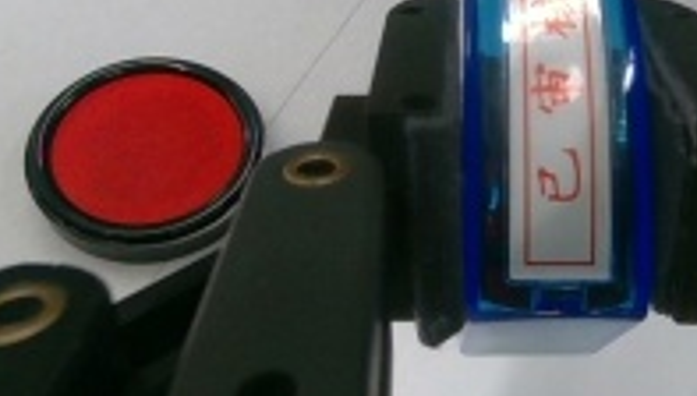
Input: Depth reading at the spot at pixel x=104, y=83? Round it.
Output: about 26 cm
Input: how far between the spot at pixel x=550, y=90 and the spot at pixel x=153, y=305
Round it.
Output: about 5 cm
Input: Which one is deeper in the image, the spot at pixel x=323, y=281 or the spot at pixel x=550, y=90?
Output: the spot at pixel x=550, y=90
